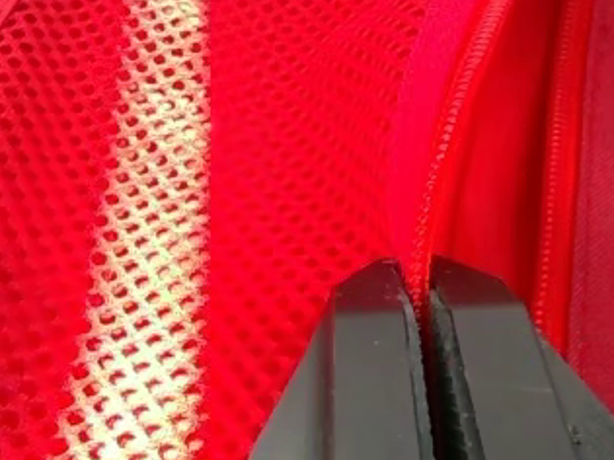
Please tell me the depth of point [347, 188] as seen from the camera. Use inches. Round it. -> 5
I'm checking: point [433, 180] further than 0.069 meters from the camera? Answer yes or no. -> yes
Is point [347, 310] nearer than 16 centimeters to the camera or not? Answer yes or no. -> yes
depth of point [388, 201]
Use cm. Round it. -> 11
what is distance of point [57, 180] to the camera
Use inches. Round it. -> 5
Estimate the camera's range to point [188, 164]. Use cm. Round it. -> 13
